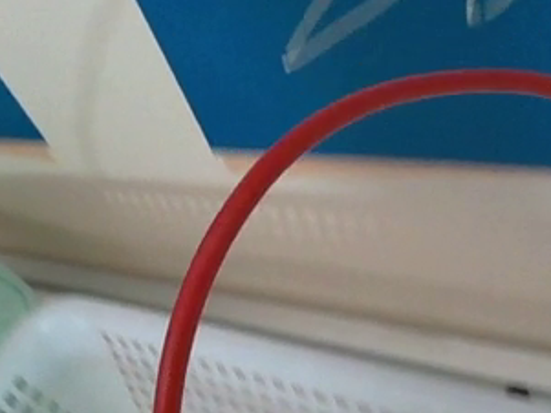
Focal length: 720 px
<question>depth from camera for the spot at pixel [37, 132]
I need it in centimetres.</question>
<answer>approx. 44.3 cm</answer>
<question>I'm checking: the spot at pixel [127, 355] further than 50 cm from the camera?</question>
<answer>nope</answer>
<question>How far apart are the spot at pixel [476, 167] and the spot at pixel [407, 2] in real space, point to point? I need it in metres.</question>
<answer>approx. 0.089 m</answer>
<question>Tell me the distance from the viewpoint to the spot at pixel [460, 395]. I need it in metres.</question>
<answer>approx. 0.297 m</answer>
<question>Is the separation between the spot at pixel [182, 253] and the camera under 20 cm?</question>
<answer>nope</answer>
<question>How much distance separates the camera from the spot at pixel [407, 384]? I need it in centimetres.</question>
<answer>approx. 30.6 cm</answer>
